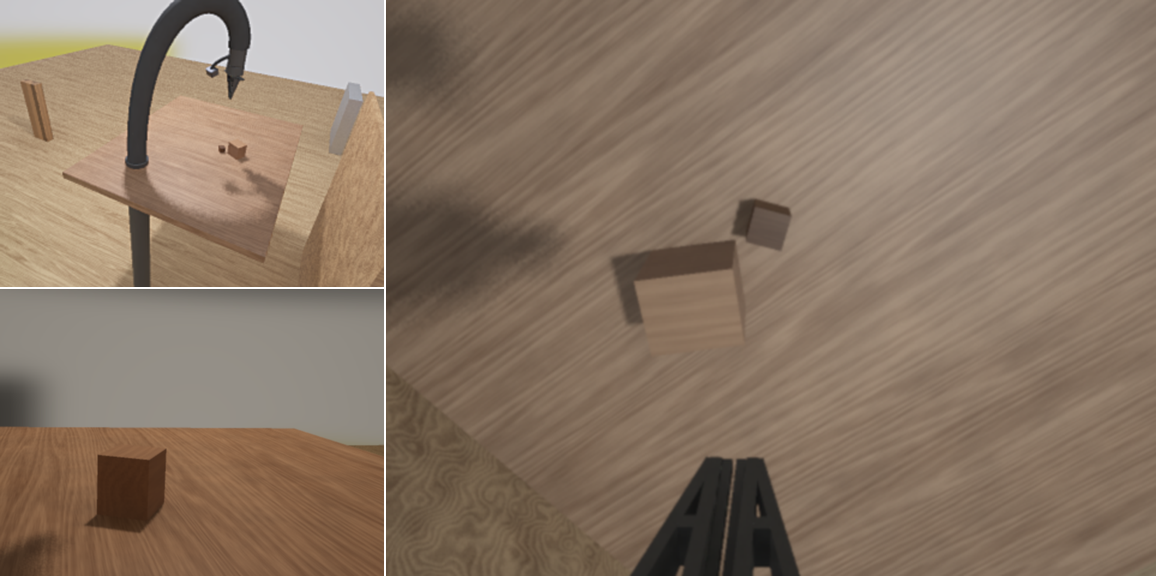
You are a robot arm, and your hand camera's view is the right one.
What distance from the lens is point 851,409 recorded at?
40.7cm

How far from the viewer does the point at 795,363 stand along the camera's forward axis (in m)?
0.390

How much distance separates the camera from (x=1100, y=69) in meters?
0.317

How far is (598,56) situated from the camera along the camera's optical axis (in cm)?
30.5

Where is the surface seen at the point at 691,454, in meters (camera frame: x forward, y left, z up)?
(0.418, 0.063, -0.131)

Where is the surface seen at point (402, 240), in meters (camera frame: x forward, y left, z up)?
(0.344, 0.241, 0.032)

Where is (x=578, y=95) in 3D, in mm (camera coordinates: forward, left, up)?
(313, 116, 116)

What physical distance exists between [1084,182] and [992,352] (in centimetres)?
13.5

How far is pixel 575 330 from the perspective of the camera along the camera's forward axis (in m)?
0.373

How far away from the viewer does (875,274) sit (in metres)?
0.364

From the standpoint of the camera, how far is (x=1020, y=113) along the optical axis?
325mm

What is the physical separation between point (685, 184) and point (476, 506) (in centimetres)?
53.4

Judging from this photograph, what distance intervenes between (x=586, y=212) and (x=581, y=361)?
11.2 cm

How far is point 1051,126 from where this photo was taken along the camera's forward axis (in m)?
0.329

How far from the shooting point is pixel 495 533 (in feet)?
2.090

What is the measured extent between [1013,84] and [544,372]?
14.67 inches
